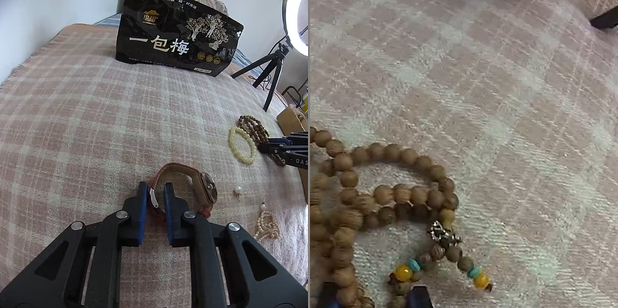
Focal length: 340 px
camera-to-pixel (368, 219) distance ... 12.0 centimetres
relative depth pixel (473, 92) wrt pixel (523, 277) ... 3.5 centimetres
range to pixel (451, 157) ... 14.4 centimetres
